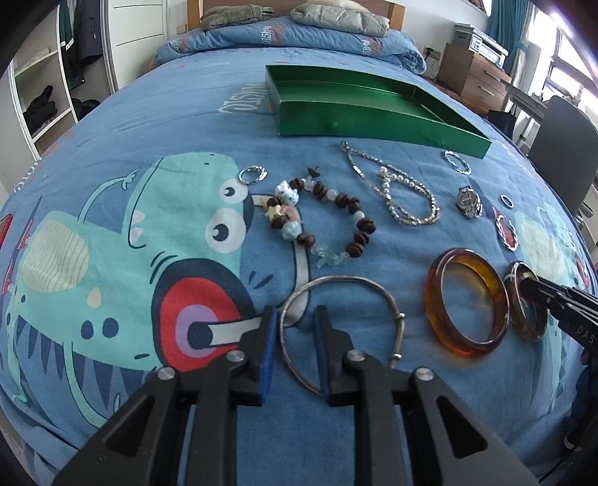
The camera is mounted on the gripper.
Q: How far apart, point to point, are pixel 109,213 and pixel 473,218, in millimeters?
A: 314 millimetres
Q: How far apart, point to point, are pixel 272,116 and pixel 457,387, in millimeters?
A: 288 millimetres
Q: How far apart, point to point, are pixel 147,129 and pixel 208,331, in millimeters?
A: 268 millimetres
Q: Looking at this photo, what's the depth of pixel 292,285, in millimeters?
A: 125 millimetres
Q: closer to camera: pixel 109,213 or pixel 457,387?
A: pixel 457,387
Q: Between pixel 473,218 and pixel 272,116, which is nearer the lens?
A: pixel 473,218
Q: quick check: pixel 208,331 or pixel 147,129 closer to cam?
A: pixel 208,331
